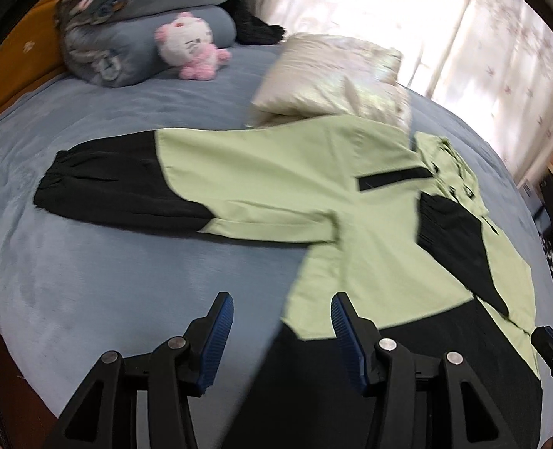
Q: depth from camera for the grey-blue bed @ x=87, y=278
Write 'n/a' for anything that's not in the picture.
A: 173 mm
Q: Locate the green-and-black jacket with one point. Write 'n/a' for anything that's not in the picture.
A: x=280, y=178
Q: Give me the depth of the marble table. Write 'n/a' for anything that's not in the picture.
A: n/a
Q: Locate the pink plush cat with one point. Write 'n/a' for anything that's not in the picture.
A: x=191, y=47
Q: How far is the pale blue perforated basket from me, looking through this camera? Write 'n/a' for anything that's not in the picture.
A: n/a
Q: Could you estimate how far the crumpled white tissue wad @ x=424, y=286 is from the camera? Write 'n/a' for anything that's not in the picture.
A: n/a
